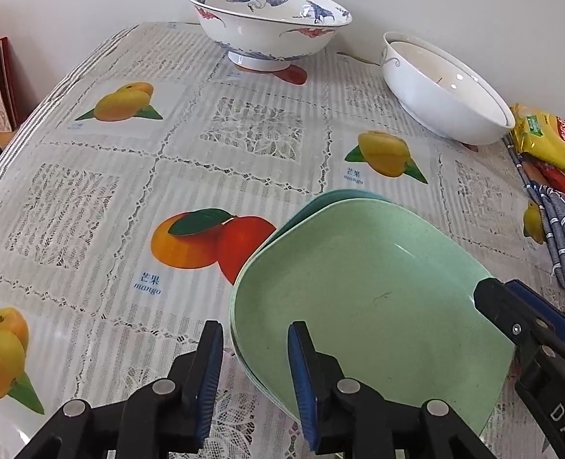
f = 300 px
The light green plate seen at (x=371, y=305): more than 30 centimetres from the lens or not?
no
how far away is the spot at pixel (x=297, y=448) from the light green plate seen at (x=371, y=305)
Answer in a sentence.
The distance is about 9.1 centimetres.
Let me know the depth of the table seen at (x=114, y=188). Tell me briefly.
Approximately 18.7 centimetres.
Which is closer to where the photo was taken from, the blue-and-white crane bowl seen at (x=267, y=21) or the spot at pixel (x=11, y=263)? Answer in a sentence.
The spot at pixel (x=11, y=263) is nearer.
